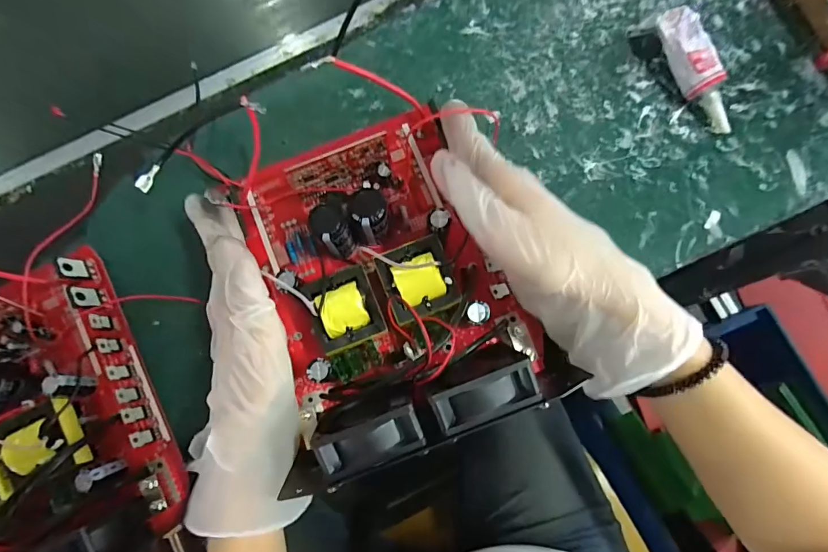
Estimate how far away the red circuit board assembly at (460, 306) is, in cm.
27.0
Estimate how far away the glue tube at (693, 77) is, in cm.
28.3
